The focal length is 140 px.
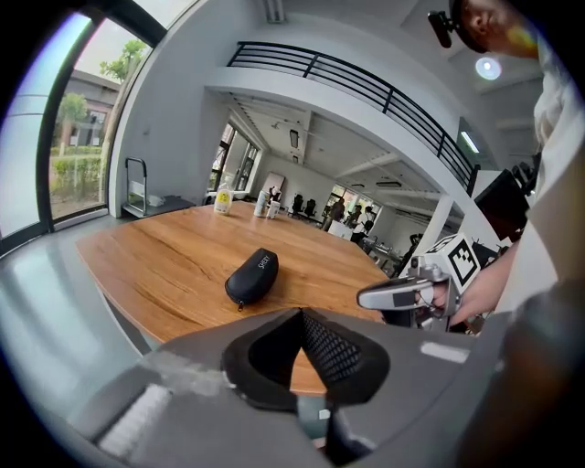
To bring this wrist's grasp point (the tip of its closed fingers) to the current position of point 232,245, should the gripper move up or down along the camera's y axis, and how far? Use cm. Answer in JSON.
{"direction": "up", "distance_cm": 3.3}

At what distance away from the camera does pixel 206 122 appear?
6.312 ft

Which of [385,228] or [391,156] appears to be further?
[385,228]

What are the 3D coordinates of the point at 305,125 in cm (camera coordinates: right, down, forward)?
(19.2, -231.2, 238.4)

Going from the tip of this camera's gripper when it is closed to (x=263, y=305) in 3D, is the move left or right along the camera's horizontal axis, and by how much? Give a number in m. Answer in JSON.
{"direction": "left", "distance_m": 0.066}

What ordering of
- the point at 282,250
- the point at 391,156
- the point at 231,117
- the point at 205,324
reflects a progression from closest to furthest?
the point at 205,324 < the point at 282,250 < the point at 391,156 < the point at 231,117

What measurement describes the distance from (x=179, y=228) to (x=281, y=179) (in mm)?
5199

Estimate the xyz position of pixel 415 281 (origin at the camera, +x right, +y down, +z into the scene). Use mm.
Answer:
(169, 62, 157)

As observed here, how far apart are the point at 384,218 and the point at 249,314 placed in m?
5.665

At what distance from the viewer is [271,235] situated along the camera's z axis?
0.543 metres

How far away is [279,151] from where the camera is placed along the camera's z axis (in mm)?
4620

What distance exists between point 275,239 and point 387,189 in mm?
4728

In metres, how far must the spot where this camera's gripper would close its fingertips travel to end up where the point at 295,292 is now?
0.194

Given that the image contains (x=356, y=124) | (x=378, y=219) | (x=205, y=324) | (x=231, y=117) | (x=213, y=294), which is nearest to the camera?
(x=205, y=324)

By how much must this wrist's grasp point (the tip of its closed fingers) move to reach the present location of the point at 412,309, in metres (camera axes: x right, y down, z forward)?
(0.157, 0.048, 0.039)

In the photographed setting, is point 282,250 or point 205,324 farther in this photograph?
point 282,250

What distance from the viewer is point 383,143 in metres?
1.688

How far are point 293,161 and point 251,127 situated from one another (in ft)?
6.525

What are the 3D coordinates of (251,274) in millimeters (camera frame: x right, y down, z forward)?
(-77, 64, 230)

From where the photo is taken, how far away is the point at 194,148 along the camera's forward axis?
1.995 m

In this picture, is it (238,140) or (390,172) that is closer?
(390,172)

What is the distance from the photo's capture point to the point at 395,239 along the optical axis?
14.840ft

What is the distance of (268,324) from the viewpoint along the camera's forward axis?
0.079 meters

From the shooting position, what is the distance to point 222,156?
131.09 inches

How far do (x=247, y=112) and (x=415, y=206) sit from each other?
225.93 inches

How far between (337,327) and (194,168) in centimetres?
331.2

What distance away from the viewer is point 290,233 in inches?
25.58
